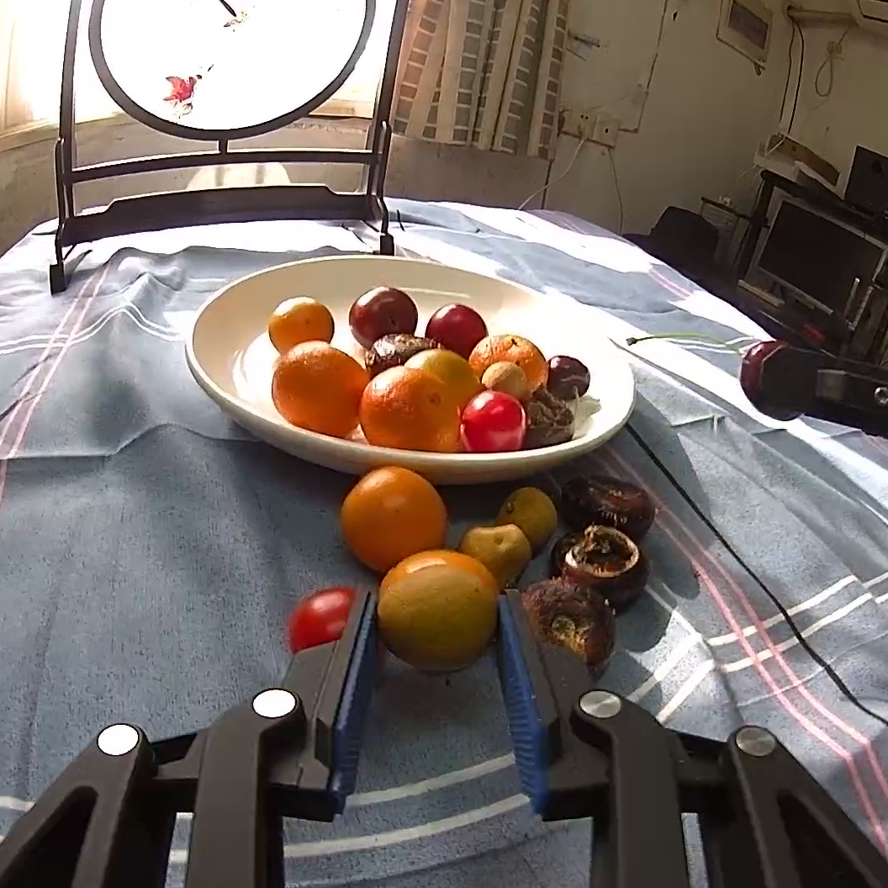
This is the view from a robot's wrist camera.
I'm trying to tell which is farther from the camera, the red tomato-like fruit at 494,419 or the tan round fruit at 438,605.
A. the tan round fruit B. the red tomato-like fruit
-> B.
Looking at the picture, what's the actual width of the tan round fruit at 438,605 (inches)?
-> 1.1 inches.
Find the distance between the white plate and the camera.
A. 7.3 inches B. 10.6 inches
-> B.
